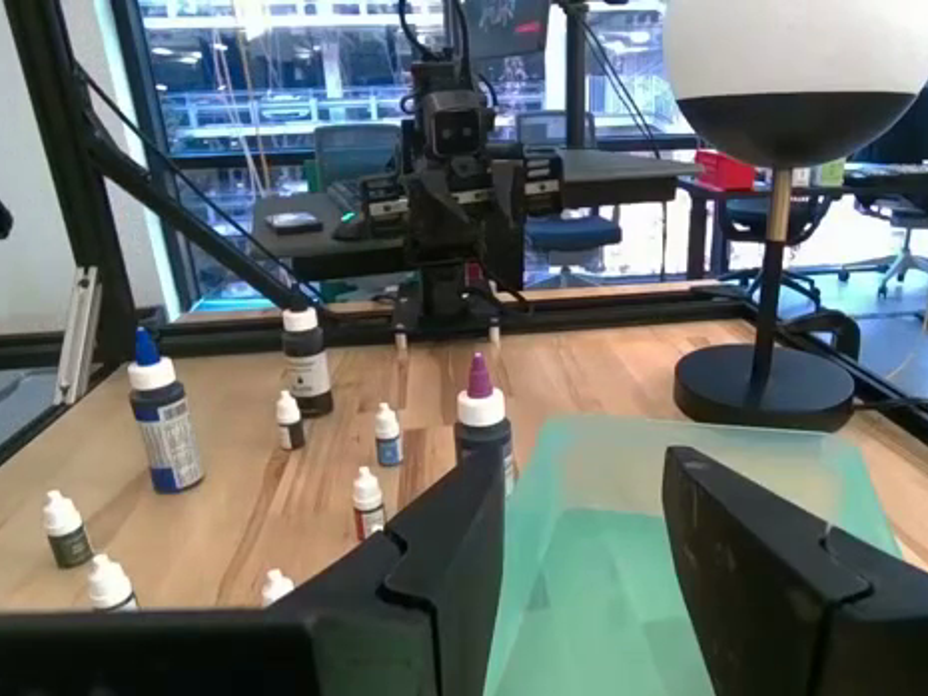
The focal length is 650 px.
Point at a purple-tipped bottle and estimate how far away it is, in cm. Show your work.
Location: (481, 429)
Edge pixels: (455, 428), (506, 421)
Size in the image = √((506 − 455)² + (428 − 421)²) = 51 px
Real size ≈ 3.0 cm
Distance from the camera = focal length × real size / size in the image = 650 × 3.0 / 51 = 38.2 cm
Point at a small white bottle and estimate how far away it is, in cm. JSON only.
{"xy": [112, 597], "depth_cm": 32.6}
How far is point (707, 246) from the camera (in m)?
3.50
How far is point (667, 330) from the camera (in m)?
0.77
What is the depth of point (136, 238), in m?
3.11
